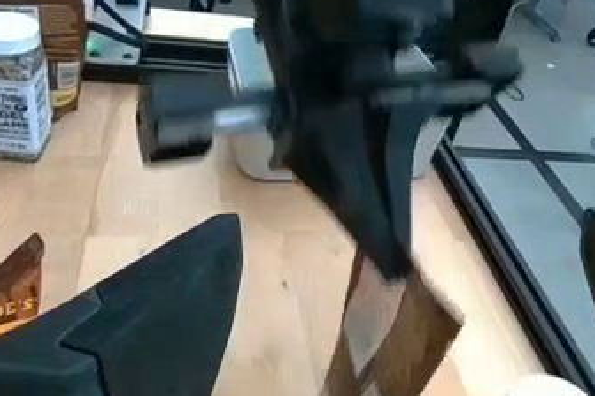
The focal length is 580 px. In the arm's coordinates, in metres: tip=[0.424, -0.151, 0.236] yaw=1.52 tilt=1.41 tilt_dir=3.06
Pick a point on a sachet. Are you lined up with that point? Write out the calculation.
Sachet: at (386, 347)
Where the gripper would land, going straight down: below the picture
Gap right in the picture ≈ 0.030 m
Gap up in the picture ≈ 0.079 m
Picture right, in the arm's axes = (cos(yaw), sin(yaw)) = (cos(1.52), sin(1.52)) = (0.051, 0.999)
Picture up, in the arm's axes = (-sin(yaw), cos(yaw)) = (-0.999, 0.051)
Move = gap right · picture right + gap up · picture up = 0.030 · (0.051, 0.999) + 0.079 · (-0.999, 0.051) = (-0.077, 0.034) m
Target = tip + move = (0.424, -0.151) + (-0.077, 0.034) = (0.347, -0.117) m
Length of the move = √((-0.077)² + 0.034²) = 0.084 m
Lined up (within 0.02 m)? 0.084 ≥ 0.02, so no
